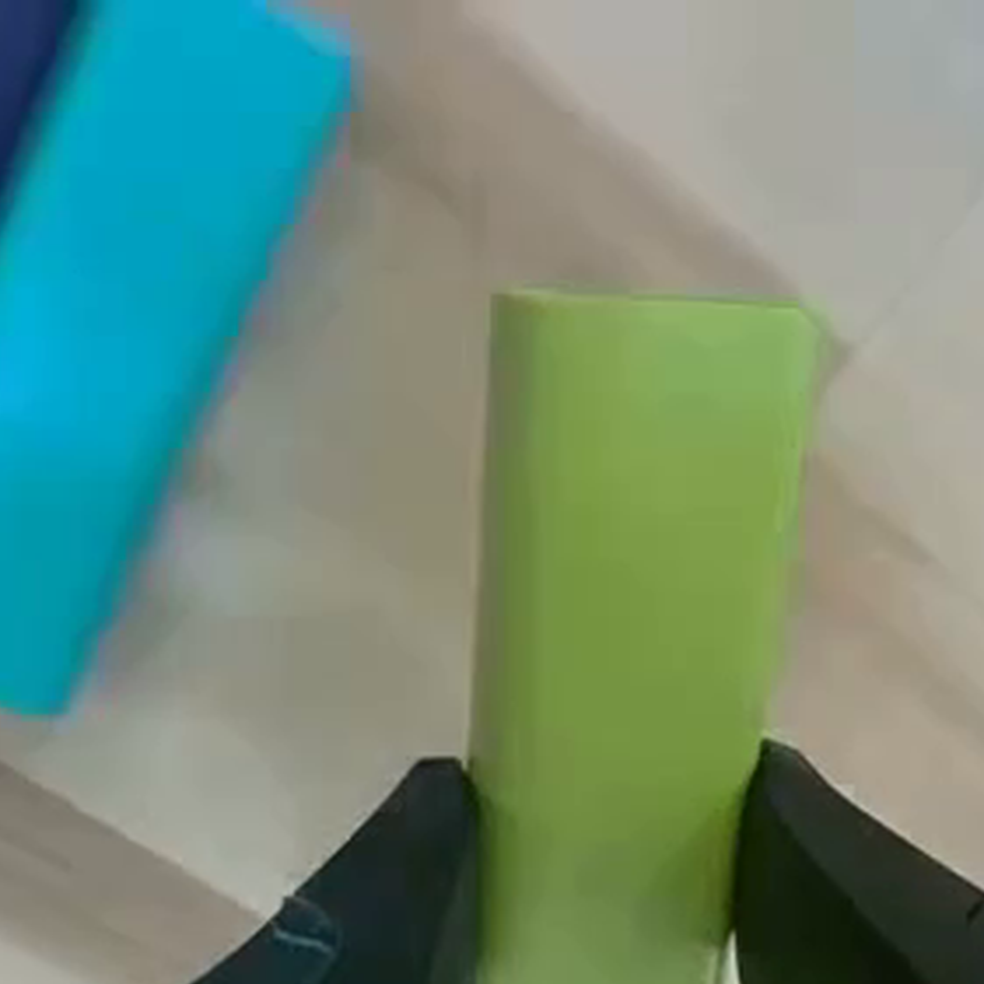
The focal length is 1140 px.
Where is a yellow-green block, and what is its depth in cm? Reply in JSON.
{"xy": [653, 386], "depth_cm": 8.6}
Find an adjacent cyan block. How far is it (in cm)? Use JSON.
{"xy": [194, 106], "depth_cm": 11.2}
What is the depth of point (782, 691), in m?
0.15
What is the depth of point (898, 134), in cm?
13.6
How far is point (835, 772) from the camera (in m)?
0.15
